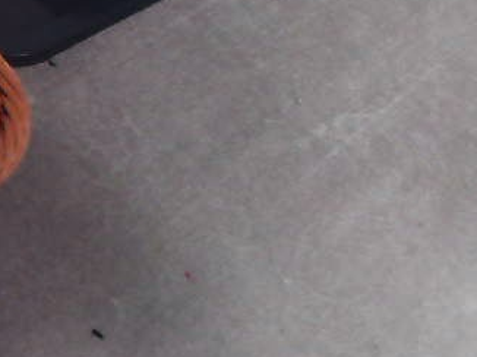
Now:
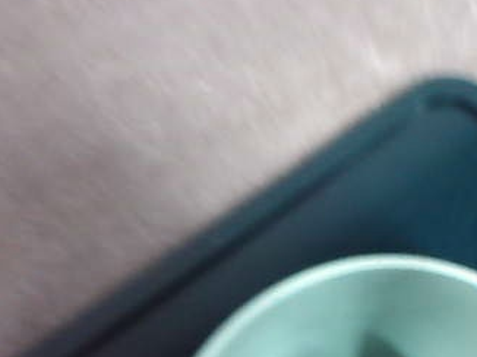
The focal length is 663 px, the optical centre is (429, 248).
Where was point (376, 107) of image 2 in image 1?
out of view
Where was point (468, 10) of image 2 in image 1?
out of view
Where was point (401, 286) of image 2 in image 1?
out of view
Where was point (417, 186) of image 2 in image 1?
out of view
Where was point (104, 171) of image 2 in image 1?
out of view
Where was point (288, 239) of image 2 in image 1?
out of view
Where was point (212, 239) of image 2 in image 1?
out of view
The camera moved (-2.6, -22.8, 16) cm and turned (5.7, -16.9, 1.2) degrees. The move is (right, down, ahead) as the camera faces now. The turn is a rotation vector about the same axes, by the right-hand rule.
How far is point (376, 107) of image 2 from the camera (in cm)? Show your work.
Same point in image 1: out of view, so can't triangulate
Depth by eye ≈ 28.0 cm
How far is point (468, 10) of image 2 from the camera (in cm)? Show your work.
Same point in image 1: out of view, so can't triangulate
Depth by eye ≈ 31.2 cm
